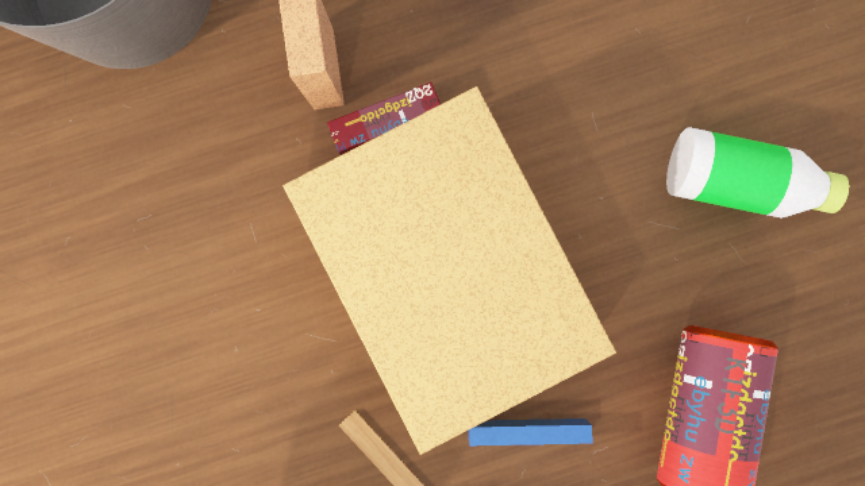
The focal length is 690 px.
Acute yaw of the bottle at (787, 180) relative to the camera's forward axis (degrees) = 80
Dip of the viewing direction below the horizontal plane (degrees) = 88
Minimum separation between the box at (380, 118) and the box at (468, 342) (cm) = 0.5
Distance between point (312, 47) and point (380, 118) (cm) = 8.8
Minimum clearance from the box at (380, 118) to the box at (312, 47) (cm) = 1.4
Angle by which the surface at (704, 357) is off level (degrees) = 49
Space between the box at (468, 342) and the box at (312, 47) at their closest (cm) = 5.0
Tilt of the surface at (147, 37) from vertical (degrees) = 5
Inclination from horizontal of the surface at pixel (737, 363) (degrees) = 10
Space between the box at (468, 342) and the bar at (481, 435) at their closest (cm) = 1.1
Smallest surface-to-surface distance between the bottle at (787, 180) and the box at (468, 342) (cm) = 10.3
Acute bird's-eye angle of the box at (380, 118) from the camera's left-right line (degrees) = 21
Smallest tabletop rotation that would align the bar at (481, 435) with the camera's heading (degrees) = 87
